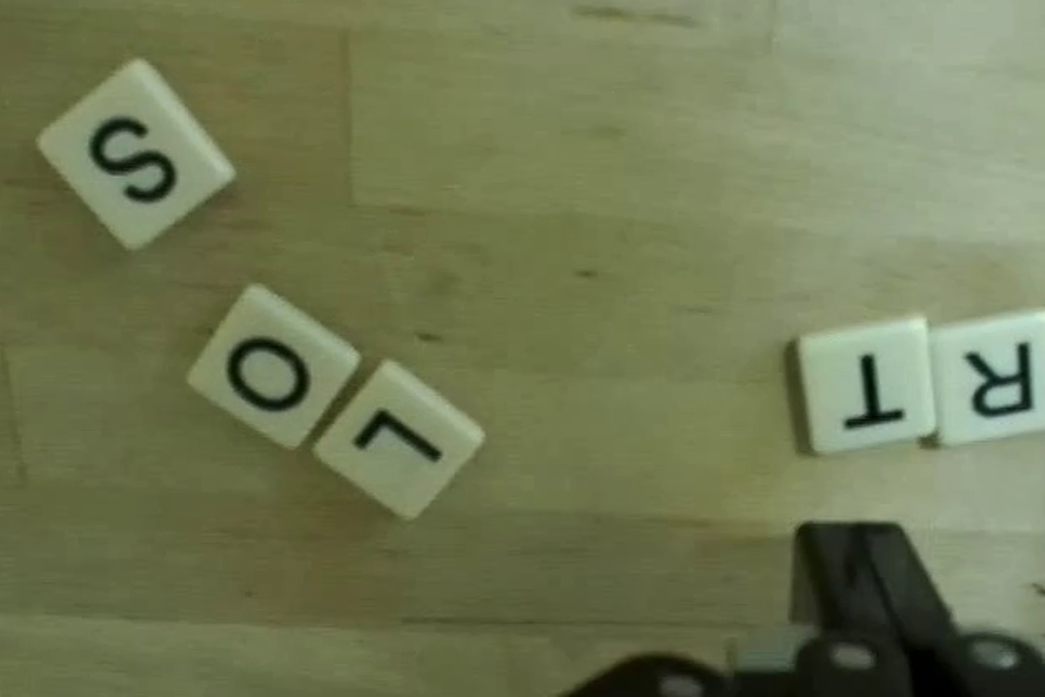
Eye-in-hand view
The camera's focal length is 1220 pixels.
How wide do my fingers need to spread to hold the tile at (128, 150)? Tell me briefly.
The real-world width of the tile at (128, 150) is close to 0.7 inches.
